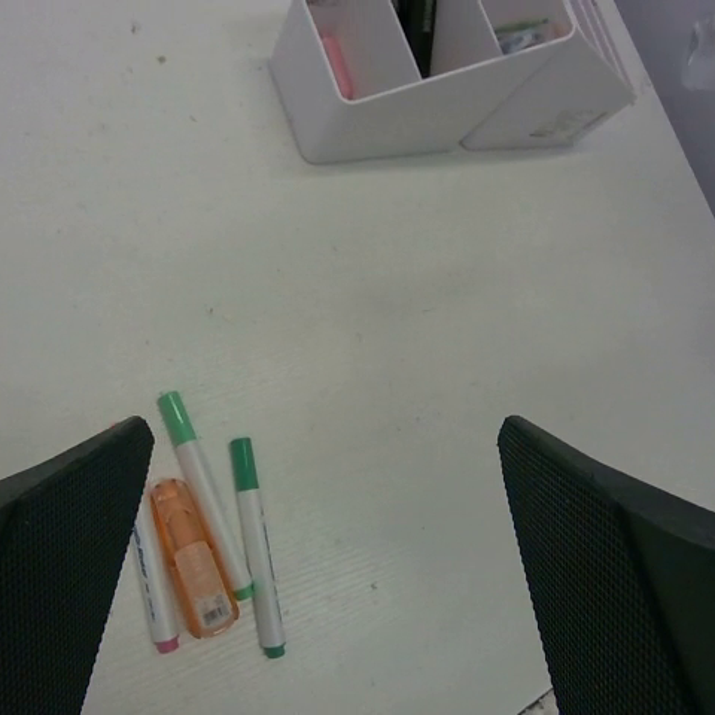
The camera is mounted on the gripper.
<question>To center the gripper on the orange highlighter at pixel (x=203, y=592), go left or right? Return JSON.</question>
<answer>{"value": "left"}</answer>
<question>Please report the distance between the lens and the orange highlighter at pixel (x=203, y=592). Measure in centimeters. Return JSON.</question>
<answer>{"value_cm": 30.4}</answer>
